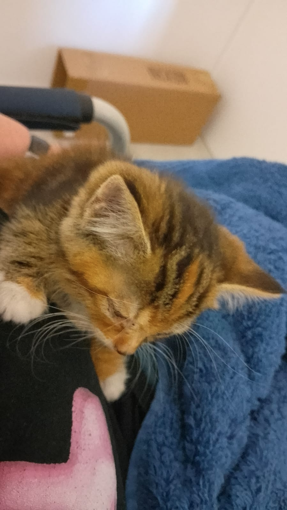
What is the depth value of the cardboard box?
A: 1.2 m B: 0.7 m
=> A: 1.2 m
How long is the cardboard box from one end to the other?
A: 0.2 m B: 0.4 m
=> B: 0.4 m
